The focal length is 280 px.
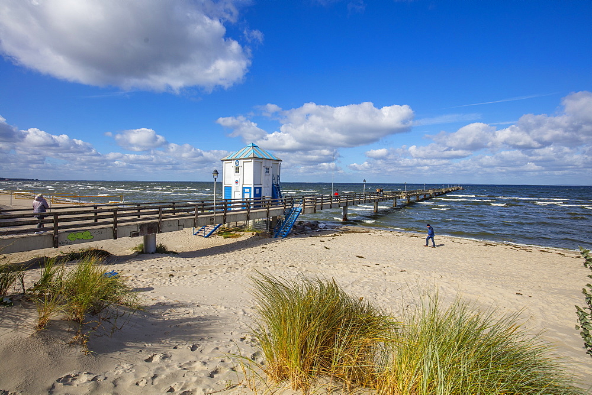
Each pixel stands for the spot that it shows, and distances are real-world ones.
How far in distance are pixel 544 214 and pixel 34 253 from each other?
150ft

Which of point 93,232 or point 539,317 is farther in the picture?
point 93,232

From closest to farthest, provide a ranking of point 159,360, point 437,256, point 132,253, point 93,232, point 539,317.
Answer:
point 159,360 → point 539,317 → point 93,232 → point 132,253 → point 437,256

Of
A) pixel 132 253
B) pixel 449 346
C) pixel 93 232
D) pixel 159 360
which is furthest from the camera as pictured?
pixel 132 253

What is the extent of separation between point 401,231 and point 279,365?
69.2ft

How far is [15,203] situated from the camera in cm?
2650

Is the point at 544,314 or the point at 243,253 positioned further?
the point at 243,253

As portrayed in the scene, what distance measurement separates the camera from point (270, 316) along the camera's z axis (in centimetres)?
331

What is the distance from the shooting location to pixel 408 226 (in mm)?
24812

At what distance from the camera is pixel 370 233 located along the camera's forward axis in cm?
2039

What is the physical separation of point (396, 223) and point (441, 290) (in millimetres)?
19149

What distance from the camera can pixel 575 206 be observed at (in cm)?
4594

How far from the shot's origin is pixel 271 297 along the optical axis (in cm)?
344

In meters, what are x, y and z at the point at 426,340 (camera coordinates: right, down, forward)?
(1.20, 1.32, 2.61)

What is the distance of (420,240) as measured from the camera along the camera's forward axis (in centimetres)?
1811

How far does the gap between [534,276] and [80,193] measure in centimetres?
7016

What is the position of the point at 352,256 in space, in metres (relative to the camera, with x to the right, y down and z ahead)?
(2.58, 2.69, 12.94)

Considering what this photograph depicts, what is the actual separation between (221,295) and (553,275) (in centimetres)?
1326

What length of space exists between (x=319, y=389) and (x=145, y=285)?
6.08 meters

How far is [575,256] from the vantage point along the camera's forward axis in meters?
15.0

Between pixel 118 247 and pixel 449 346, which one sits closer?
pixel 449 346

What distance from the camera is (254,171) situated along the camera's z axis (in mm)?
18625

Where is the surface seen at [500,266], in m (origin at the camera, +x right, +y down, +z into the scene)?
(9.03, 3.07, 12.50)
